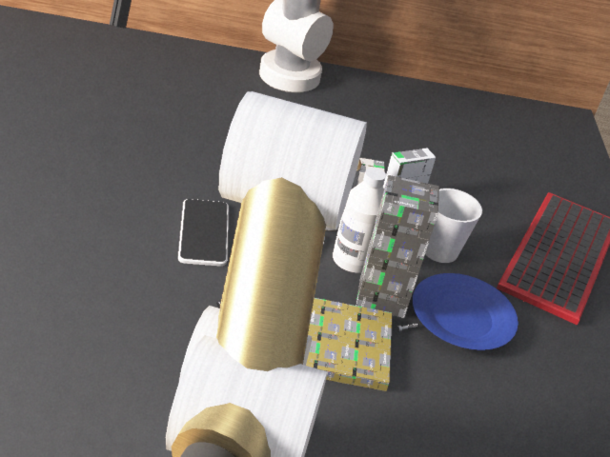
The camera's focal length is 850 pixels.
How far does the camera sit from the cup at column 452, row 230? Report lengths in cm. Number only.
129.0
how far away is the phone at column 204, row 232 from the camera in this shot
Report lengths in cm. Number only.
129.6
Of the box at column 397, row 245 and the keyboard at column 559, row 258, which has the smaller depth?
box
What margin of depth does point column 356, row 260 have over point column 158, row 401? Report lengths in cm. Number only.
22.9
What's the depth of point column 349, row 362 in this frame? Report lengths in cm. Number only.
112.4
